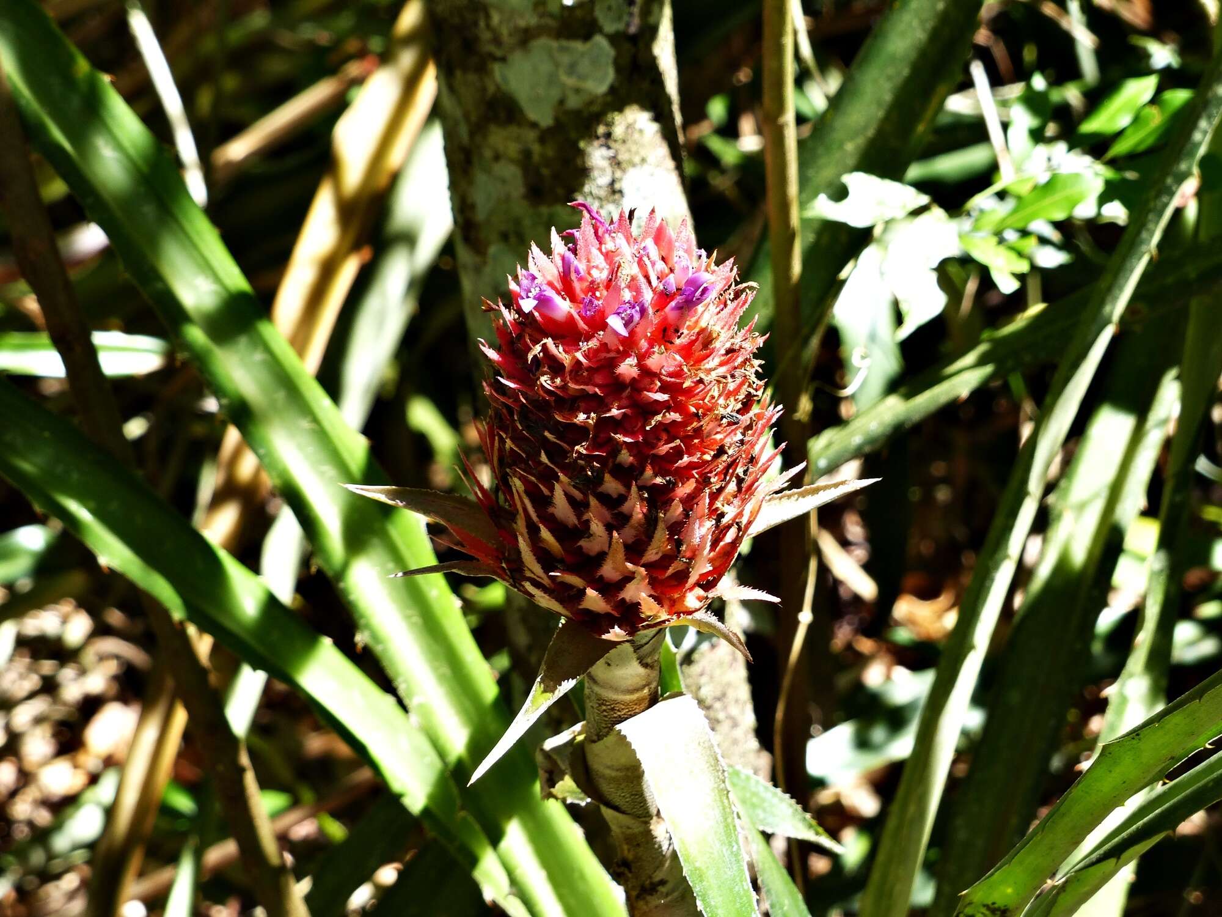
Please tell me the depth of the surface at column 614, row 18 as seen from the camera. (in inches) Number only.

21.5

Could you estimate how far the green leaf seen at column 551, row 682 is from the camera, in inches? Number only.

16.3

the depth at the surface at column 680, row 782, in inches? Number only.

16.4

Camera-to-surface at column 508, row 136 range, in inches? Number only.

22.1

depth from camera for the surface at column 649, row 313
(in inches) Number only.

15.8

